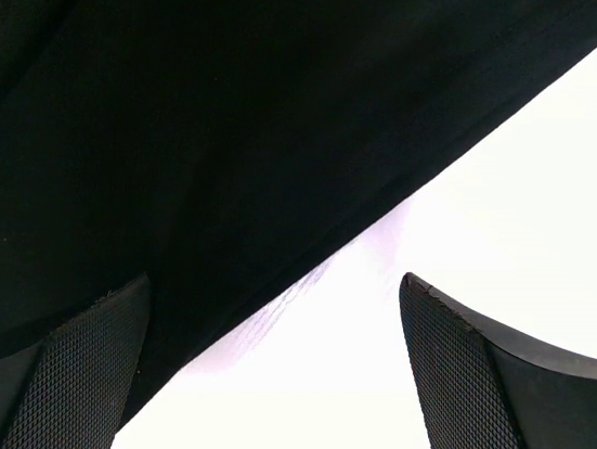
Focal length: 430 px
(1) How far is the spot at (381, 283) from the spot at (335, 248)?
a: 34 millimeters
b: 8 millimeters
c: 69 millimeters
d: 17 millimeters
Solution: a
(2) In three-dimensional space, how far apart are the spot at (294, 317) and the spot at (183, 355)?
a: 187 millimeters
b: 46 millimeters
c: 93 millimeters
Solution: b
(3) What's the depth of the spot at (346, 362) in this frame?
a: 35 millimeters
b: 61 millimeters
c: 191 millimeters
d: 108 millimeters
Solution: c
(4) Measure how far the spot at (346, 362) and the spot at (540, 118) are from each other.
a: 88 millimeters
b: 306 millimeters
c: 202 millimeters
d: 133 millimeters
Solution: d
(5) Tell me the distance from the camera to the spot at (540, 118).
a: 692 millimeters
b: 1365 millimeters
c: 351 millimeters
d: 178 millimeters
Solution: d
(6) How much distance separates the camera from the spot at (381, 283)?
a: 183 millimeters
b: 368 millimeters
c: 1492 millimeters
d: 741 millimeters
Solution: a
